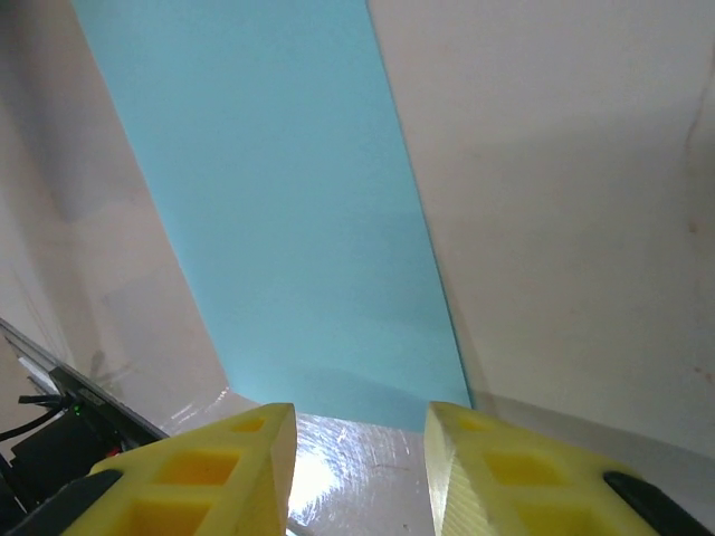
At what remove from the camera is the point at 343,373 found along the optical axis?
5.17 inches

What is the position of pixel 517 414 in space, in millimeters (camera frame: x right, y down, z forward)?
(36, 32, 97)

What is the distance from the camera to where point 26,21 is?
154mm

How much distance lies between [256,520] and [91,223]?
18.8 centimetres

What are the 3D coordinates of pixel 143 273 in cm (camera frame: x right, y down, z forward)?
(-9.3, 0.2, 19.2)

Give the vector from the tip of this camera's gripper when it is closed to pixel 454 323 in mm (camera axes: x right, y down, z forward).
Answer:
(20, -22, 2)

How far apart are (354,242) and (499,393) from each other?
0.047 meters

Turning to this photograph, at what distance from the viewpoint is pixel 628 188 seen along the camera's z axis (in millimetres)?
64

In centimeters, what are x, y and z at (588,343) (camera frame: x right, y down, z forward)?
(4.2, 1.4, 7.9)

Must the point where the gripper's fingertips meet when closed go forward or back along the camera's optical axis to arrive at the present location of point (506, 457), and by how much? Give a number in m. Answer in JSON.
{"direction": "back", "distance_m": 0.023}

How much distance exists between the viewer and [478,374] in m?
0.098

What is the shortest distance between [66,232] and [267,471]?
224mm

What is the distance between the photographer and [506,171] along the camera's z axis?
0.243 ft

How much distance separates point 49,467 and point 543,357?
0.404 meters

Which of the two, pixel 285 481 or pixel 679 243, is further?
pixel 285 481

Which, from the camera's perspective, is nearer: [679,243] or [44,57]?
[679,243]

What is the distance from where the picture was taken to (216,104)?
0.365 feet

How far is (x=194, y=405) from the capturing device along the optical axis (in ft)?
0.757

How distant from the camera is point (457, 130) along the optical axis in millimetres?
76

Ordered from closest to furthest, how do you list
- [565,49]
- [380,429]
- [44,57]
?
[565,49], [380,429], [44,57]

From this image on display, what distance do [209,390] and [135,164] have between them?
0.108m

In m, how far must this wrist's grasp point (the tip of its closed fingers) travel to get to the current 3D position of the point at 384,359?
0.025

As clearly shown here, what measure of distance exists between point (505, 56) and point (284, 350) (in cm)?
11.0

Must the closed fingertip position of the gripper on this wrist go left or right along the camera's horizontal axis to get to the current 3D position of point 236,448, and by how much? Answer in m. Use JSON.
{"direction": "left", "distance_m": 0.021}

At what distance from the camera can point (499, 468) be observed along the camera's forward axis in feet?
0.237

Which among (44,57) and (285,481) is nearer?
(285,481)

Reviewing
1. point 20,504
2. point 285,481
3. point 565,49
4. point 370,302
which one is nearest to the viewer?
point 565,49
